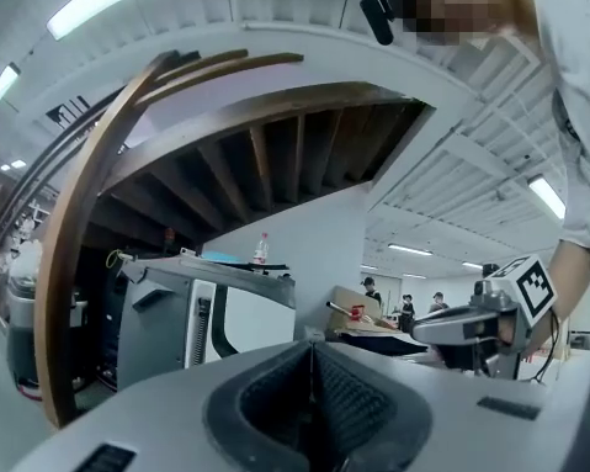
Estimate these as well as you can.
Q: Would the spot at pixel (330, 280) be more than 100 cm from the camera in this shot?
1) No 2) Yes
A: 2)
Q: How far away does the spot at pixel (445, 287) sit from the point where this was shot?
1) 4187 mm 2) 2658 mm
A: 1)
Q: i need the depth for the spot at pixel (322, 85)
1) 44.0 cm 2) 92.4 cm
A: 2)
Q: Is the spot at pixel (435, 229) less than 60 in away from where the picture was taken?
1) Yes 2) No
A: 2)
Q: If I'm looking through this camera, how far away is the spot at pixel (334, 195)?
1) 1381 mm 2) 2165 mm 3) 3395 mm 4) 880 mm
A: 2)
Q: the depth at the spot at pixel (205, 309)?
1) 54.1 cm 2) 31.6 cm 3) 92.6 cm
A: 1)
